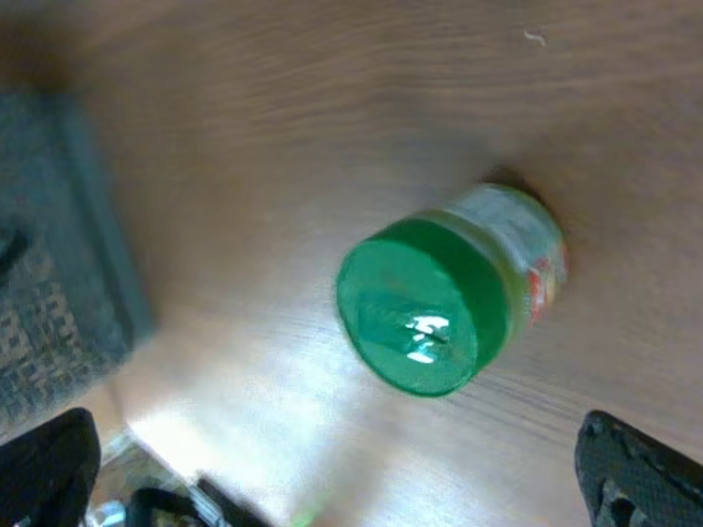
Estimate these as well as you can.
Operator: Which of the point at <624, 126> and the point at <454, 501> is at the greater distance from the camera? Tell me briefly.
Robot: Farther: the point at <454, 501>
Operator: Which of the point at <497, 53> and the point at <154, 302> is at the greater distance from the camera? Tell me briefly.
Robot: Farther: the point at <154, 302>
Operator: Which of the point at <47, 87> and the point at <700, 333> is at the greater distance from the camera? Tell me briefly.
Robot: Farther: the point at <47, 87>
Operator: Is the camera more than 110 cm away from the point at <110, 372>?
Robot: no
